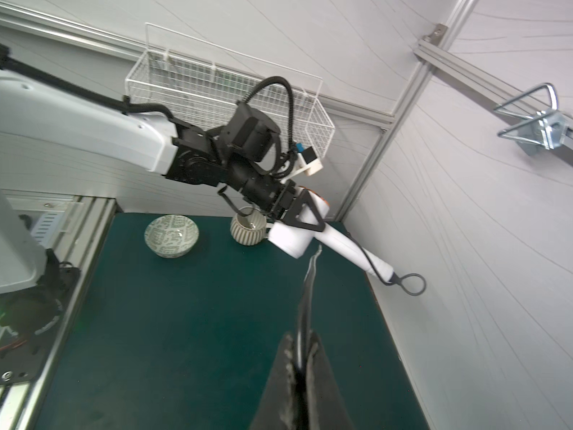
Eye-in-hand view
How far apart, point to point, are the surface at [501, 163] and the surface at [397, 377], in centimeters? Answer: 52.7
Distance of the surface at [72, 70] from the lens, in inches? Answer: 19.3
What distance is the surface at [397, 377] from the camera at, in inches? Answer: 24.5
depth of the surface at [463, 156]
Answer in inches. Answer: 20.7
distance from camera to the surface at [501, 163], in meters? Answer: 0.455
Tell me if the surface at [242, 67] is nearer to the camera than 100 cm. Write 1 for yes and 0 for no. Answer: 1
